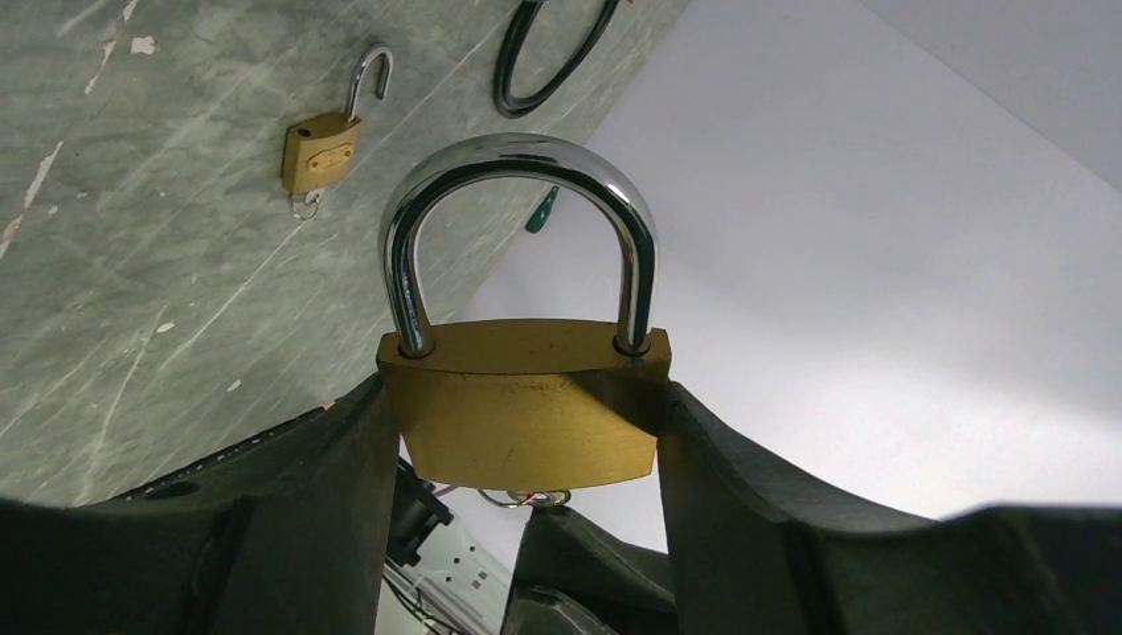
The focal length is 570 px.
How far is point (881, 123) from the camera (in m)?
0.72
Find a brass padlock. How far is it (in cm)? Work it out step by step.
Pixel: (527, 397)
Opposite edges: (392, 312), (650, 312)
Apparent size = 650 - 392 = 258 px
Real size ~ 5.4 cm
Depth = focal length * real size / apparent size = 570 * 5.4 / 258 = 11.9 cm
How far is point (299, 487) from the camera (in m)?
0.08
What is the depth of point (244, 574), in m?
0.07
